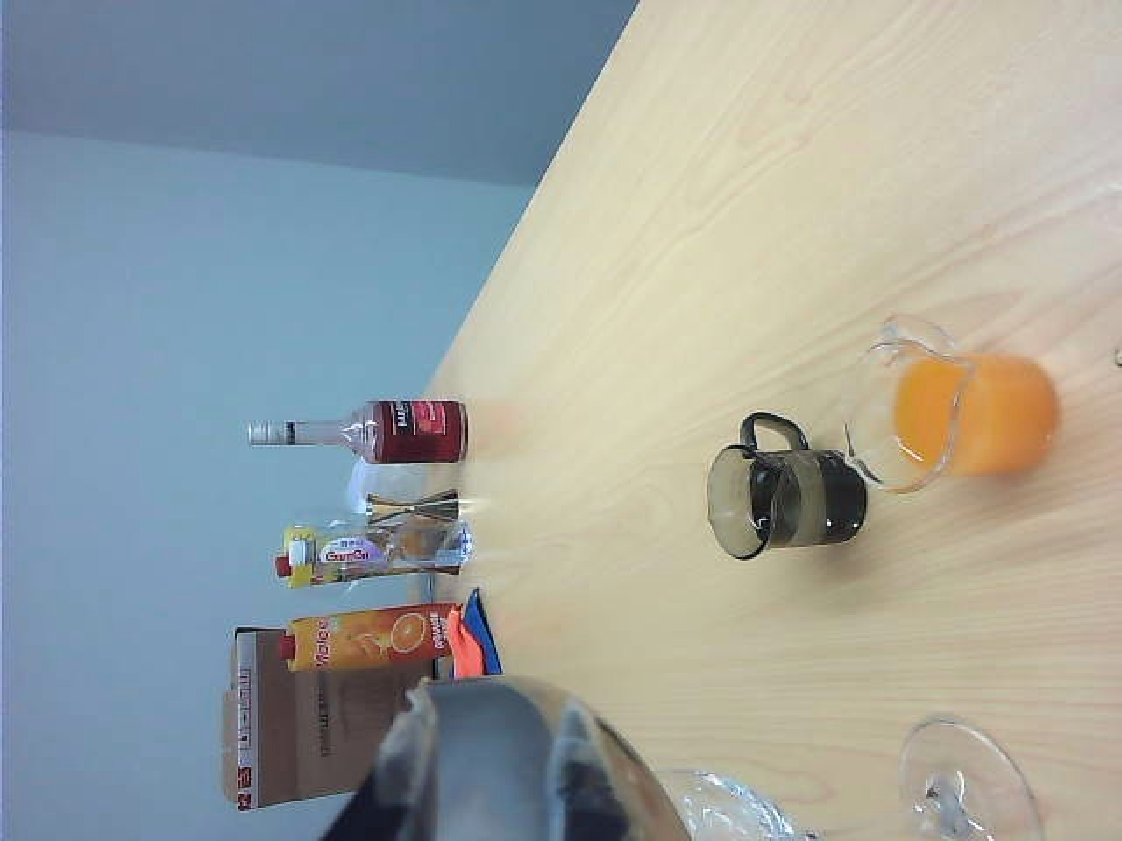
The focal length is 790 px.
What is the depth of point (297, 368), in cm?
238.1
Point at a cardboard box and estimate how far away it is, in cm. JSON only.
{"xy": [302, 731], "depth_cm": 122.1}
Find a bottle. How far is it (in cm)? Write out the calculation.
Location: (388, 430)
Endpoints: (249, 432), (467, 432)
Span in pixels = 467 - 249 = 218 px
Actual span: about 28.9 cm
Depth = focal length * actual span / span in pixels = 790 * 28.9 / 218 = 104.7 cm
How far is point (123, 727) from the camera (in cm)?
191.8
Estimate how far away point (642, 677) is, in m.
0.644
